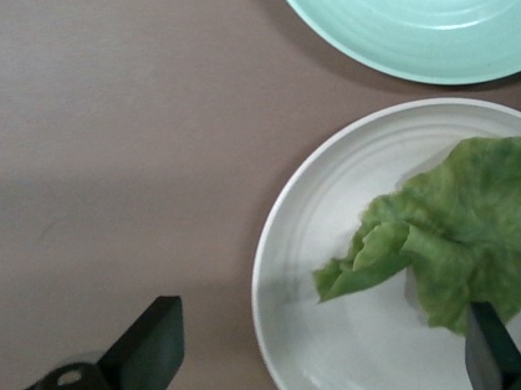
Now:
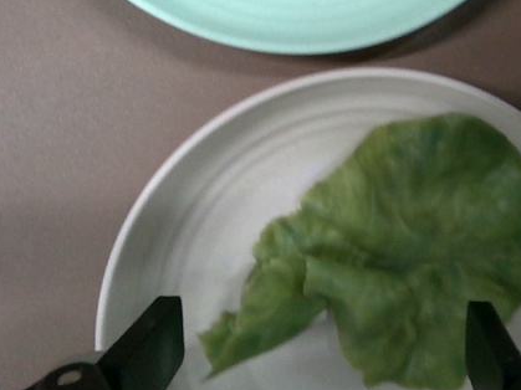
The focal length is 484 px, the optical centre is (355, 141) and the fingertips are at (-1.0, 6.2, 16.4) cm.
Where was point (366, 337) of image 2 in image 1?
[438, 288]
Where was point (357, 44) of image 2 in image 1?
[465, 82]
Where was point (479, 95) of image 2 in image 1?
out of view
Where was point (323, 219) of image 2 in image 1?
[417, 200]
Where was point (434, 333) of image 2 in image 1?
[483, 294]
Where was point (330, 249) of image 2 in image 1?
[416, 222]
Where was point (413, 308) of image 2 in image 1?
[471, 274]
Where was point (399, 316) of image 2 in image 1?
[462, 277]
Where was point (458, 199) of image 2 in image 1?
[512, 200]
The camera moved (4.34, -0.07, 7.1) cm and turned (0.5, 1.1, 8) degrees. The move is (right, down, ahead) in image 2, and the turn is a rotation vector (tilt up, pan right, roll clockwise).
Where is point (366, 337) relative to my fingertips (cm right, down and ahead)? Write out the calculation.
Match in image 1: (438, 288)
Lens distortion: small
Corrected for the turn = (438, 288) rotated by (-0.5, -1.1, -8) degrees = (449, 280)
Parallax in x = 449 − 366 = 83 px
Pixels from centre = 449 − 355 = 94 px
Depth = (focal length × move right − pixels from centre × move ahead) ÷ parallax = (484 × 4.34 − 94 × 7.1) ÷ 83 = (2100.56 − 667.4) ÷ 83 = 1433.16 ÷ 83 = 17.3 cm
Right of the camera = (x − centre x) × depth ÷ focal length = (366 − 355) × 17.3 ÷ 484 = 0.4 cm
Down from the camera = (y − centre y) × depth ÷ focal length = (337 − 141) × 17.3 ÷ 484 = 7.0 cm
Offset = (right, down, depth) − fingertips = (0.4, 7.0, 17.3) − (-1.0, 6.2, 16.4) = (1.4, 0.8, 0.9) cm
Is that point where the fingertips would close? maybe
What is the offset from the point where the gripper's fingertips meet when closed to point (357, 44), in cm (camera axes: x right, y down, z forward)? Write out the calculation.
Match in image 1: (465, 82)
Lens distortion: small
Corrected for the turn = (465, 82) rotated by (-0.5, -1.1, -8) degrees = (446, 72)
Parallax in x = 446 − 357 = 89 px
Pixels from centre = 446 − 355 = 91 px
Depth = (focal length × move right − pixels from centre × move ahead) ÷ parallax = (484 × 4.34 − 91 × 7.1) ÷ 89 = (2100.56 − 646.1) ÷ 89 = 1454.46 ÷ 89 = 16.3 cm
Right of the camera = (x − centre x) × depth ÷ focal length = (357 − 355) × 16.3 ÷ 484 = 0.1 cm
Down from the camera = (y − centre y) × depth ÷ focal length = (44 − 141) × 16.3 ÷ 484 = -3.3 cm
Offset = (right, down, depth) − fingertips = (0.1, -3.3, 16.3) − (-1.0, 6.2, 16.4) = (1.1, -9.5, -0.1) cm
Is that point where the fingertips would close? no
